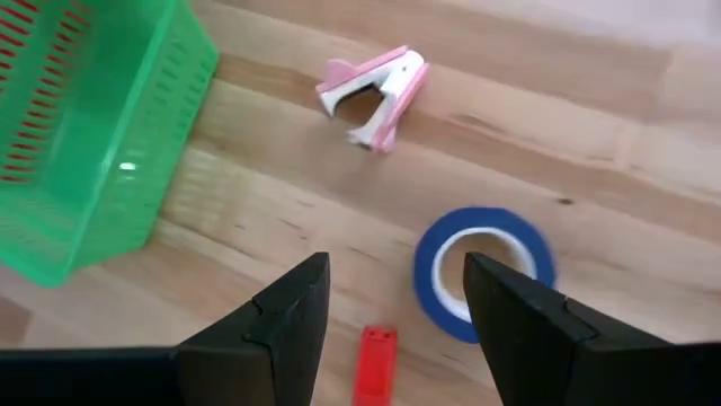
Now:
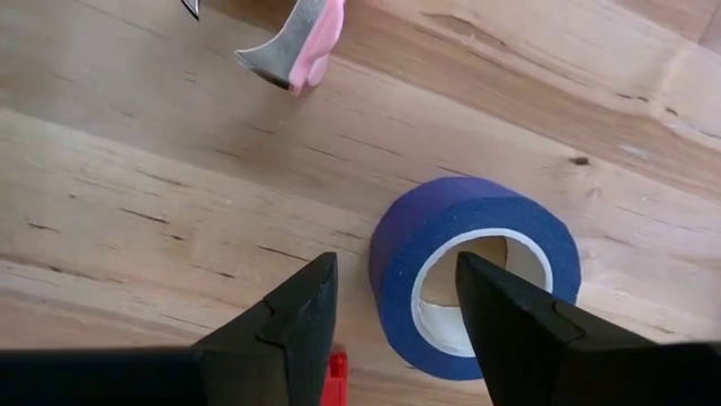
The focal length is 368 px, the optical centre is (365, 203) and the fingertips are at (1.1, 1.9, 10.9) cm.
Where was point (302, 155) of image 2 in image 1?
[379, 193]
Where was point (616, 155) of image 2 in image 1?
[593, 197]
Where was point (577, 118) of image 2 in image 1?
[558, 173]
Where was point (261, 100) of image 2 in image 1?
[360, 162]
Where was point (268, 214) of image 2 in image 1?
[357, 227]
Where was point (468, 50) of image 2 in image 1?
[478, 133]
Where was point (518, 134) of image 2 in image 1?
[516, 182]
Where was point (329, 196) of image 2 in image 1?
[393, 218]
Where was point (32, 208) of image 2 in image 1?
[237, 215]
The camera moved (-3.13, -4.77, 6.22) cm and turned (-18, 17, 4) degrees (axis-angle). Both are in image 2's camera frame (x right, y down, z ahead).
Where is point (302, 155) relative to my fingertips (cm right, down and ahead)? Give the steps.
In image 1: (379, 193)
Lens distortion: small
Without the rotation = (379, 193) rotated by (18, -17, -4) degrees = (259, 72)
Disparity in y = 72 - 155 = -83 px
Pixels from centre = 72 - 203 = -131 px
Depth = (focal length * move down - pixels from centre * move ahead) / disparity = (368 * (-4.77) - (-131) * 6.22) / (-83) = (-1755.36 - (-814.82)) / (-83) = -940.54 / (-83) = 11.3 cm
Right of the camera = (x - centre x) * depth / focal length = (302 - 365) * 11.3 / 368 = -1.9 cm
Down from the camera = (y - centre y) * depth / focal length = (155 - 203) * 11.3 / 368 = -1.5 cm
Offset = (right, down, depth) - fingertips = (-1.9, -1.5, 11.3) - (1.1, 1.9, 10.9) = (-3.0, -3.4, 0.4) cm
If I closed now, would that point be between the fingertips? no
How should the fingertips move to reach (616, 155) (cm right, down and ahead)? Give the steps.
In image 1: (593, 197)
Lens distortion: small
Without the rotation = (593, 197) rotated by (18, -17, -4) degrees = (465, 73)
Disparity in x = 465 - 616 = -151 px
Pixels from centre = 465 - 365 = 100 px
Depth = (focal length * move right - pixels from centre * move ahead) / disparity = (368 * (-3.13) - 100 * 6.22) / (-151) = (-1151.84 - 622) / (-151) = -1773.84 / (-151) = 11.7 cm
Right of the camera = (x - centre x) * depth / focal length = (616 - 365) * 11.7 / 368 = 8.0 cm
Down from the camera = (y - centre y) * depth / focal length = (155 - 203) * 11.7 / 368 = -1.5 cm
Offset = (right, down, depth) - fingertips = (8.0, -1.5, 11.7) - (1.1, 1.9, 10.9) = (6.9, -3.4, 0.8) cm
If I closed now, would that point be between the fingertips? no
